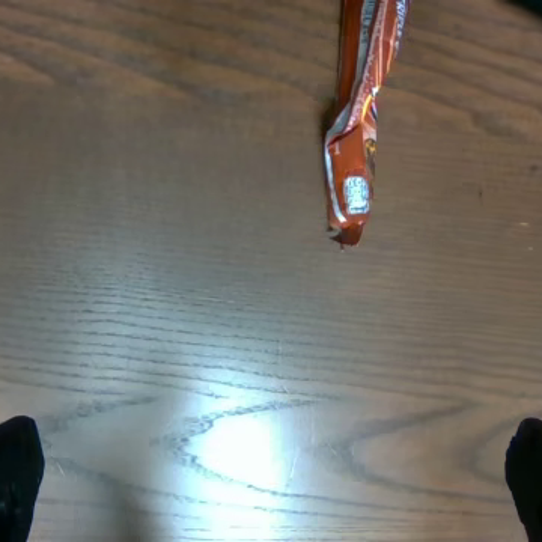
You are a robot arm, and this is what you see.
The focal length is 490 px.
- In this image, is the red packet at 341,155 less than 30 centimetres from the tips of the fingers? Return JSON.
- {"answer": true}
